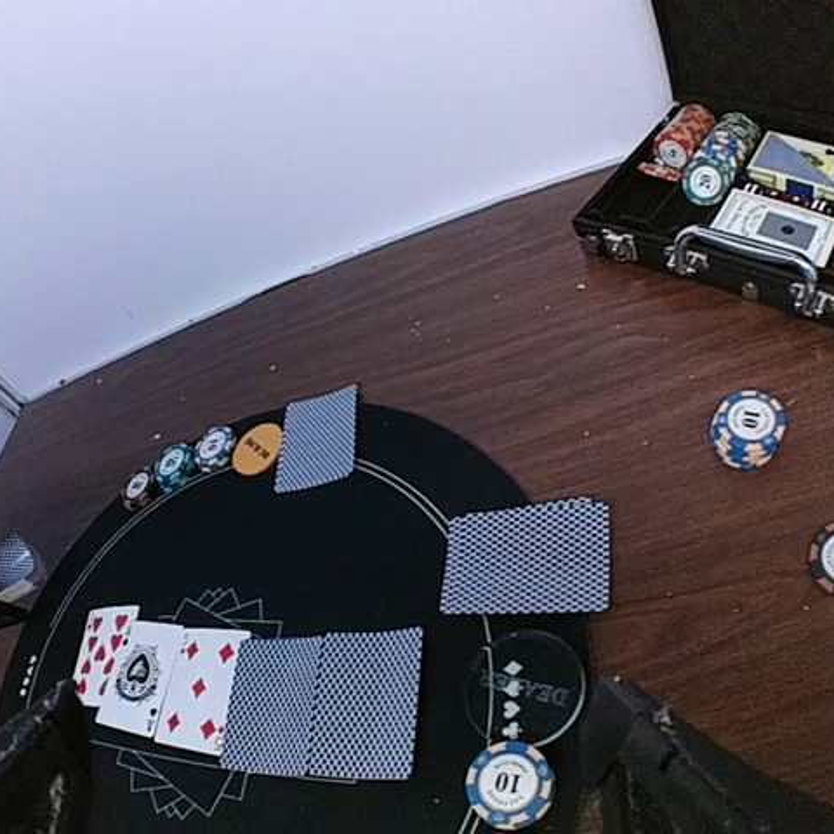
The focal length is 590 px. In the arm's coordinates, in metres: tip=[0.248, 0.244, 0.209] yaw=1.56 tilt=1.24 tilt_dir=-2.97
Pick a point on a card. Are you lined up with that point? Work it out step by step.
Card: at (195, 704)
Spot straight below the gripper: (552, 798)
Offset right in the picture: about -0.213 m
Offset up in the picture: about 0.083 m
Picture right, in the arm's axes = (cos(yaw), sin(yaw)) = (cos(1.56), sin(1.56)) = (0.011, 1.000)
Picture up, in the arm's axes = (-sin(yaw), cos(yaw)) = (-1.000, 0.011)
Move = offset right * picture right + offset up * picture up = -0.213 * (0.011, 1.000) + 0.083 * (-1.000, 0.011) = (-0.085, -0.212) m
Target = tip + move = (0.248, 0.244) + (-0.085, -0.212) = (0.163, 0.032) m
Distance to move = sqrt((-0.085)^2 + (-0.212)^2) = 0.228 m
Lined up (within 0.02 m)? 0.228 >= 0.02, so no
